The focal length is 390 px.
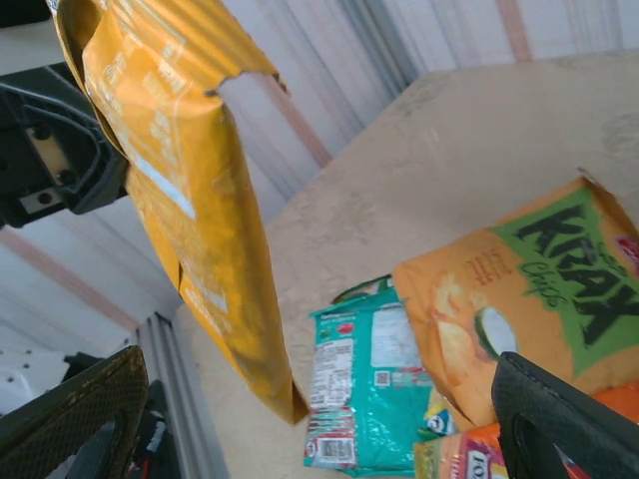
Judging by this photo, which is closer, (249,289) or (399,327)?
(249,289)

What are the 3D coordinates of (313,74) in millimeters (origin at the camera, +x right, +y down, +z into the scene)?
(-8, -331, 796)

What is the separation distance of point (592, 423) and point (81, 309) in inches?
32.71

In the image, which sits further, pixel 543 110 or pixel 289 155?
pixel 289 155

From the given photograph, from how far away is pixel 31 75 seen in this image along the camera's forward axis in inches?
6.64

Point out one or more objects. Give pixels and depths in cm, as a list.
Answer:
- teal packet [369,369]: 33.6 cm
- Krax packet [539,299]: 27.2 cm

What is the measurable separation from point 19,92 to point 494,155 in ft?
1.644

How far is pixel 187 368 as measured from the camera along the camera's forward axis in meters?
0.582

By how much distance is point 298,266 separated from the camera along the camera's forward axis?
600mm

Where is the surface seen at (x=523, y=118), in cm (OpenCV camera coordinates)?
(28.0, -16.1, 53.0)

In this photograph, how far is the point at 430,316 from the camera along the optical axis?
0.316 m

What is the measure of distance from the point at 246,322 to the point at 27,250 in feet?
2.433

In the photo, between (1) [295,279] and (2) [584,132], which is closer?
(2) [584,132]

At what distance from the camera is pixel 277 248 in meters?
0.675

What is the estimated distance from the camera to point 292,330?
0.506 meters

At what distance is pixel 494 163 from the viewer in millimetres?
501

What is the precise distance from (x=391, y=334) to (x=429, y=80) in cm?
62.4

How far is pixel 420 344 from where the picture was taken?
31.2cm
